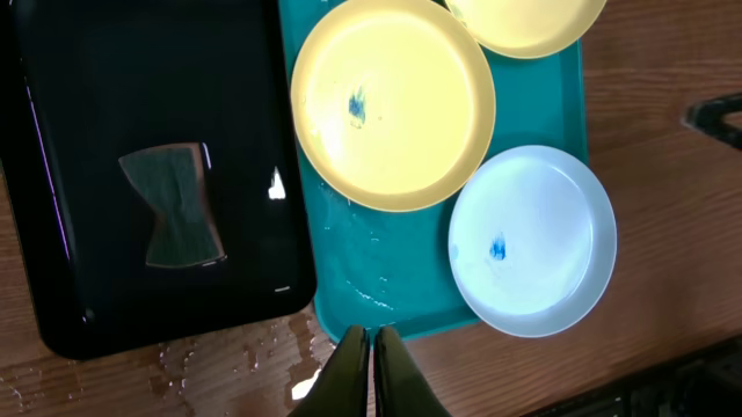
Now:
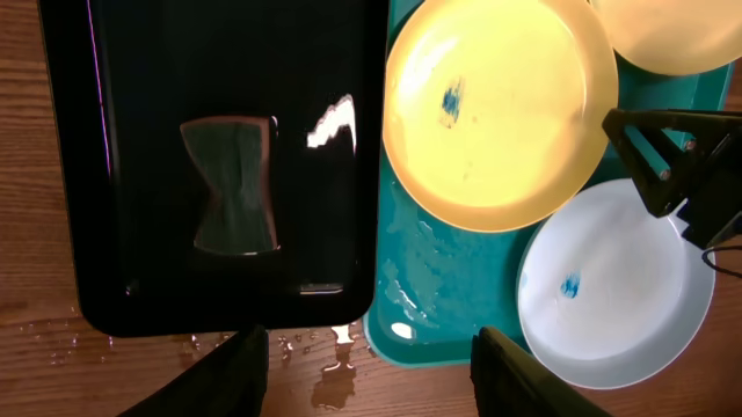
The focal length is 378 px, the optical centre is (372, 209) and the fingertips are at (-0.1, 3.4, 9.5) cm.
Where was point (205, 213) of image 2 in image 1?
[153, 233]
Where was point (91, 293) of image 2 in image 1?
[52, 326]
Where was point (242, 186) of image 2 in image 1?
[182, 203]
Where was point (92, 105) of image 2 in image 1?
[34, 151]
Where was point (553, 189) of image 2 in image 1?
[460, 166]
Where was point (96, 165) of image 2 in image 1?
[44, 203]
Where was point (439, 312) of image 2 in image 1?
[388, 294]
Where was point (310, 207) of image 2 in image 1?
[248, 215]
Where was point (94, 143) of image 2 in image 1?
[40, 183]
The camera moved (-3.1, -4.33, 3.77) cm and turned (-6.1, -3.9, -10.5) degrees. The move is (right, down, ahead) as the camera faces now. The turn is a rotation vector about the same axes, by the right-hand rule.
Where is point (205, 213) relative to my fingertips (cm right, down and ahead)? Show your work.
Match in image 1: (153, 233)
Lens distortion: small
Corrected for the turn = (153, 233) rotated by (6.1, 3.9, 10.5) degrees = (188, 156)
Parallax in y = 156 − 213 = -57 px
Pixels from centre = 156 − 209 = -53 px
Depth = (focal length × move down − pixels from centre × move ahead) ÷ parallax = (378 × (-4.33) − (-53) × 3.77) ÷ (-57) = (-1636.74 − (-199.81)) ÷ (-57) = -1436.93 ÷ (-57) = 25.2 cm
Right of the camera = (x − centre x) × depth ÷ focal length = (205 − 372) × 25.2 ÷ 378 = -11.1 cm
Down from the camera = (y − centre y) × depth ÷ focal length = (213 − 209) × 25.2 ÷ 378 = 0.3 cm
From the fingertips = (right, down, depth) − fingertips = (-11.1, 0.3, 25.2) − (-0.1, 3.4, 9.5) = (-11.0, -3.1, 15.7) cm
Would the fingertips close on that exact spot? no
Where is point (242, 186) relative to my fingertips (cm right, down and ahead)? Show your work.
Match in image 1: (182, 203)
Lens distortion: small
Corrected for the turn = (182, 203) rotated by (6.1, 3.9, 10.5) degrees = (219, 132)
Parallax in y = 132 − 186 = -54 px
Pixels from centre = 132 − 209 = -77 px
Depth = (focal length × move down − pixels from centre × move ahead) ÷ parallax = (378 × (-4.33) − (-77) × 3.77) ÷ (-54) = (-1636.74 − (-290.29)) ÷ (-54) = -1346.45 ÷ (-54) = 24.9 cm
Right of the camera = (x − centre x) × depth ÷ focal length = (242 − 372) × 24.9 ÷ 378 = -8.6 cm
Down from the camera = (y − centre y) × depth ÷ focal length = (186 − 209) × 24.9 ÷ 378 = -1.5 cm
From the fingertips = (right, down, depth) − fingertips = (-8.6, -1.5, 24.9) − (-0.1, 3.4, 9.5) = (-8.5, -4.9, 15.4) cm
Would the fingertips close on that exact spot? no
